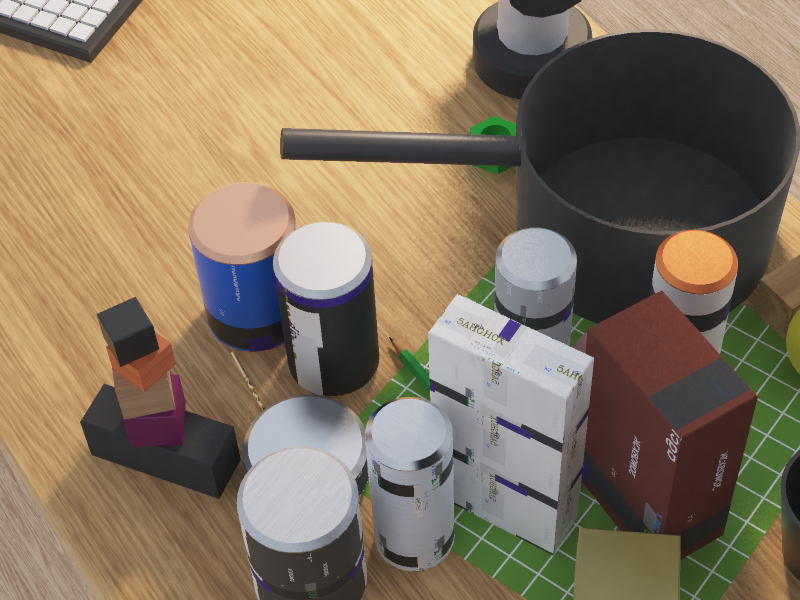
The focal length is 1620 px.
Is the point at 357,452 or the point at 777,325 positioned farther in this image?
the point at 777,325

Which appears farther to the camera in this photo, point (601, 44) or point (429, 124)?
point (429, 124)

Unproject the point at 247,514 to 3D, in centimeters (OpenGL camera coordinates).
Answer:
(-9.1, -12.9, -97.2)

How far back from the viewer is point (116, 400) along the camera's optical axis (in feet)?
3.630

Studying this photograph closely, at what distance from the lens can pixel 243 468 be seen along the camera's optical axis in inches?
44.14

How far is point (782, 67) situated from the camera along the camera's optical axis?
8.103 feet

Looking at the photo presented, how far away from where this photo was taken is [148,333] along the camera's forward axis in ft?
3.282

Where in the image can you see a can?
(411, 482)

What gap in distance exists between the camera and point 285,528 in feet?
3.168

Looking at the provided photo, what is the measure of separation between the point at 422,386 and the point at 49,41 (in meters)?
0.472

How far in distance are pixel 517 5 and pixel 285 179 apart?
227mm

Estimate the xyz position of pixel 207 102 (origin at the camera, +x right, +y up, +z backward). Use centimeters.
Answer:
(-15.9, 16.3, -133.9)

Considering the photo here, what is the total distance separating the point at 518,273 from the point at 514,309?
0.099 ft

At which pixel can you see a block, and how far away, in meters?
(174, 464), 1.092 meters

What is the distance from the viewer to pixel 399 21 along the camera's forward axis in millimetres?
1390

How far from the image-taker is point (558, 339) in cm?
109.4

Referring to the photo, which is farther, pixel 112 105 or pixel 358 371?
pixel 112 105

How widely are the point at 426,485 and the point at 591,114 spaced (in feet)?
1.327

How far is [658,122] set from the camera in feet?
4.189
